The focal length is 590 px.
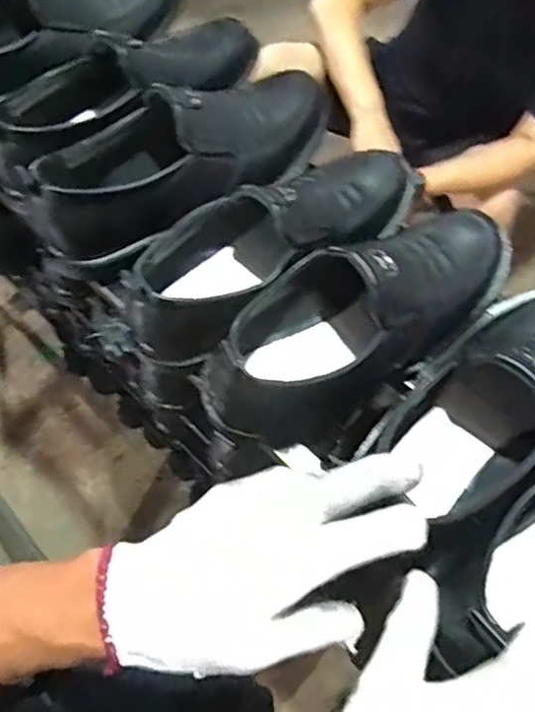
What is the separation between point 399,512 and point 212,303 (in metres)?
0.191

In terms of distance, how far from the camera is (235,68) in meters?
0.582

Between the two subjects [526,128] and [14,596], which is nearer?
[14,596]

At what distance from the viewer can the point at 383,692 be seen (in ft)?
1.123

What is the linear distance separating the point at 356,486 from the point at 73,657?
176 millimetres

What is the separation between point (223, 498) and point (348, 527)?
0.267 feet

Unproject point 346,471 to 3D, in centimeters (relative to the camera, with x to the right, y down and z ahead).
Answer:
(4.5, 6.5, 33.9)

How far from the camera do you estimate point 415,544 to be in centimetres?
31.7

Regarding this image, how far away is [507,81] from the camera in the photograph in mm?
1089

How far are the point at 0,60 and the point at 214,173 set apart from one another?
0.255m

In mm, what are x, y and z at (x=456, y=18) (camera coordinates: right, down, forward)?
(352, -628, 1061)

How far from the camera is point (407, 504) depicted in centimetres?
32.8

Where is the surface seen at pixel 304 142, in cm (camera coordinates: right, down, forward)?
(3.5, -20.0, 54.2)

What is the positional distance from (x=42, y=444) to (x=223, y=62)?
1231mm

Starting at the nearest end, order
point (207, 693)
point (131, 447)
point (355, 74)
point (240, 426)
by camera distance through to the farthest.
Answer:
point (240, 426), point (207, 693), point (355, 74), point (131, 447)

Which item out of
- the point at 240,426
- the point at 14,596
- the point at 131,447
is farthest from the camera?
the point at 131,447

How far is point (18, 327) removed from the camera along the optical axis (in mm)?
1666

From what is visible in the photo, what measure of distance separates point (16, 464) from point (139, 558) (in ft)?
4.356

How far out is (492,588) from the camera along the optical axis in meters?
0.344

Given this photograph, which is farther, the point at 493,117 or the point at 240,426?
the point at 493,117

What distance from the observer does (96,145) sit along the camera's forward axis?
501mm

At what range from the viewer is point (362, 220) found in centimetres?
46.7
